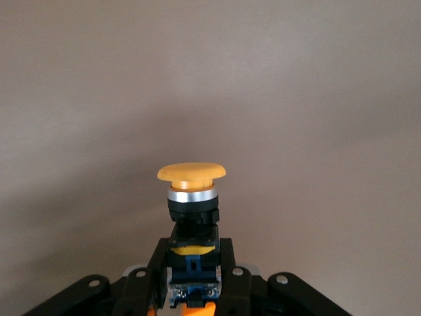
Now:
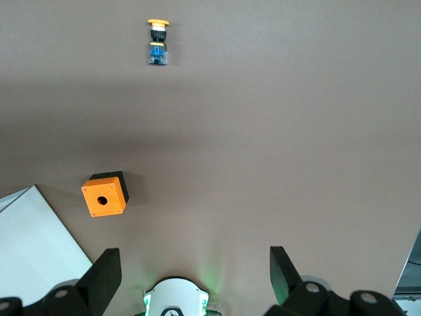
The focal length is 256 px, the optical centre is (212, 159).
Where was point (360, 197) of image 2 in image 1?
out of view
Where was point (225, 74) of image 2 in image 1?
[330, 120]
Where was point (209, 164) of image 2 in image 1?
[332, 238]
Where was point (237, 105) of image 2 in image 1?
[354, 153]
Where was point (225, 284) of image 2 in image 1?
out of view
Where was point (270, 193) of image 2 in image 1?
out of view
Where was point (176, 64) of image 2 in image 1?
[262, 126]
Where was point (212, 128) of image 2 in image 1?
[327, 192]
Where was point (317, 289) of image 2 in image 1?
on the gripper
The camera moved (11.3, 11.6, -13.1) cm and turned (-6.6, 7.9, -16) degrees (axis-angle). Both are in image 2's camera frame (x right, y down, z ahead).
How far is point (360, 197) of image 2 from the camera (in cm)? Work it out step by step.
Match in image 1: out of view, so can't triangulate
Depth: about 65.4 cm
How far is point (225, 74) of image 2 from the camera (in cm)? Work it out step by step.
Match in image 1: (330, 120)
Lens distortion: small
Corrected for the turn = (330, 120) rotated by (6.6, -7.9, 16) degrees = (301, 121)
Disparity in x = 301 - 225 = 76 px
Pixels from centre = 301 - 212 = 89 px
Depth = (focal length * move right - pixels from centre * move ahead) / disparity = (256 * 11.3 - 89 * (-13.1)) / 76 = (2892.8 - (-1165.9)) / 76 = 4058.7 / 76 = 53.4 cm
